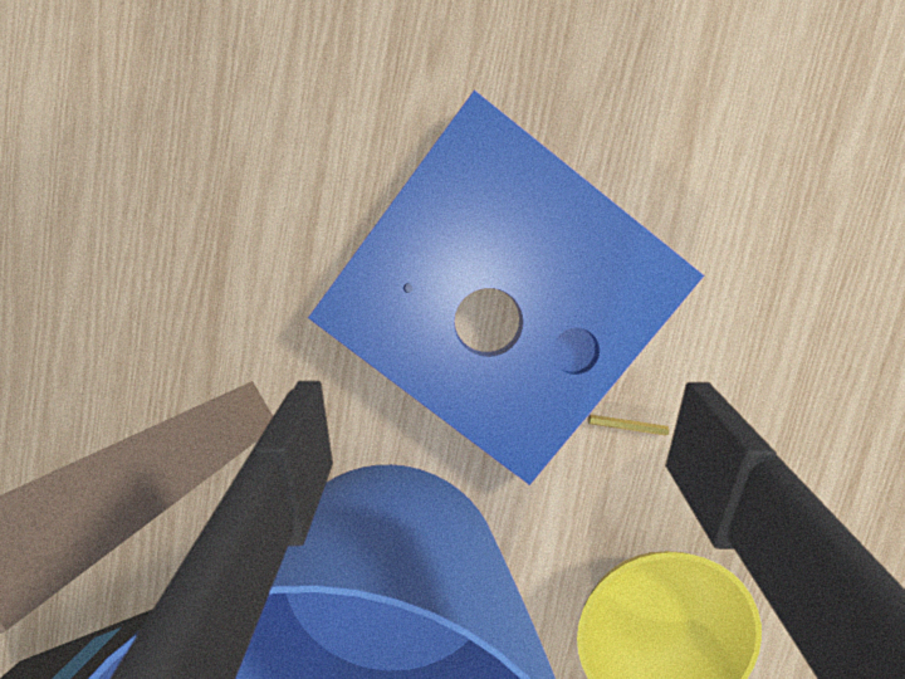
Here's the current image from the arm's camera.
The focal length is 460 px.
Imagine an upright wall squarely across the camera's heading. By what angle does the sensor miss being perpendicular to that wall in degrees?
around 7°
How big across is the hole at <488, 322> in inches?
around 1.4 inches
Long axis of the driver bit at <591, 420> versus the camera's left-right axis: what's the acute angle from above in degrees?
around 8°
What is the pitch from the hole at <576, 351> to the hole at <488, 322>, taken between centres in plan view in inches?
around 1.8 inches
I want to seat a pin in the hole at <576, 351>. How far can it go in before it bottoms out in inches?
around 0.3 inches
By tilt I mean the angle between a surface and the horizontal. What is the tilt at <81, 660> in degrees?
around 90°
